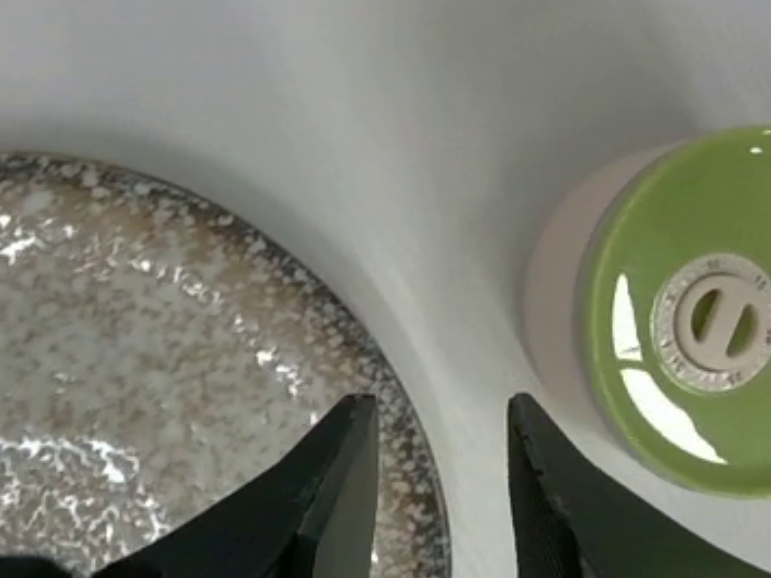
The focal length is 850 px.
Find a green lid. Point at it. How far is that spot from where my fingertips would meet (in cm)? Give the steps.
Where the fingertips would meet: at (435, 413), depth ≈ 14.9 cm
Green lid: at (754, 274), depth ≈ 25.7 cm
Forward = object depth − fingertip depth = 25.7 − 14.9 = 10.8 cm
Right of the fingertips ≈ 9.8 cm
Down from the fingertips ≈ -2.8 cm
Total distance = √(forward² + right² + down²) = √(10.8² + 9.8² + (-2.8)²) = 14.8 cm
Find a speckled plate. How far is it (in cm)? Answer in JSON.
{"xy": [1, 350], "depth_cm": 27.4}
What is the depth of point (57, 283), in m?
0.276
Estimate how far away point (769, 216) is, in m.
0.256
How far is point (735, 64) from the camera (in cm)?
32.4
